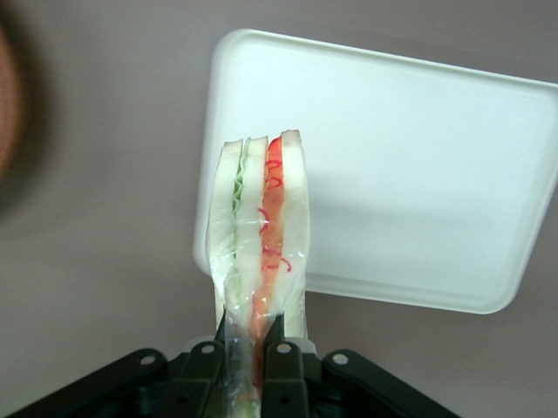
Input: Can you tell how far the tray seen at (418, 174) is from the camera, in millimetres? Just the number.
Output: 374
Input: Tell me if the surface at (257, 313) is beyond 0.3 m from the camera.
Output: no
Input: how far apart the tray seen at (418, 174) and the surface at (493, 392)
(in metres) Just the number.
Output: 0.320
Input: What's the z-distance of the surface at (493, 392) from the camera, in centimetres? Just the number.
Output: 44.9
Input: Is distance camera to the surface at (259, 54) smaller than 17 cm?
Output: no
